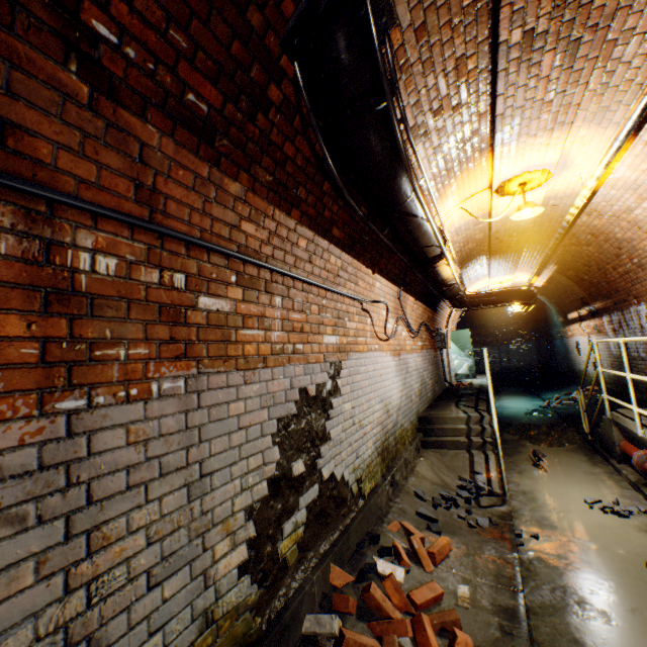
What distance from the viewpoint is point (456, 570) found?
3125mm

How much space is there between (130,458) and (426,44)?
3.45m

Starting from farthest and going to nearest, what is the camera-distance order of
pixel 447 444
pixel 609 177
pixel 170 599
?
pixel 447 444
pixel 609 177
pixel 170 599

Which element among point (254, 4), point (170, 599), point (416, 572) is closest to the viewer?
point (170, 599)

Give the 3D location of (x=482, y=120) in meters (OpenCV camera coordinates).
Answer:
(1.81, -2.31, 3.68)

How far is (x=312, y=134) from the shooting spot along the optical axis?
8.11ft

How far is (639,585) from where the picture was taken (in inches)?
116

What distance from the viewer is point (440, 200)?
498 centimetres

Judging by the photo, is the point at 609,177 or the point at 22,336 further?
the point at 609,177

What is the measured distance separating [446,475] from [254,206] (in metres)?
5.13

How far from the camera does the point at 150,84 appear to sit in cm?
147

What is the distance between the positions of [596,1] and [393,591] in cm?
480

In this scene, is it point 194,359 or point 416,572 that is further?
point 416,572

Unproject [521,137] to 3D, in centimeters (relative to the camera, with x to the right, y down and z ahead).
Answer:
(239, -224, 391)

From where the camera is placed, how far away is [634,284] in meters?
6.86

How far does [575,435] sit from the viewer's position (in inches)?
288

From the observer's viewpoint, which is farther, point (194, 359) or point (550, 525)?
point (550, 525)

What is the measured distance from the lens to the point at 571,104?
343 cm

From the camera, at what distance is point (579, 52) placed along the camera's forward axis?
9.21 feet

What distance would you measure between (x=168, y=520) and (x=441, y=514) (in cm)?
371

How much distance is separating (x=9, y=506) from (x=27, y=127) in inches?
51.2

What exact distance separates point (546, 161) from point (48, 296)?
18.6 feet

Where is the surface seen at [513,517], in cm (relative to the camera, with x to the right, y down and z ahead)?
(254, 259, 433)
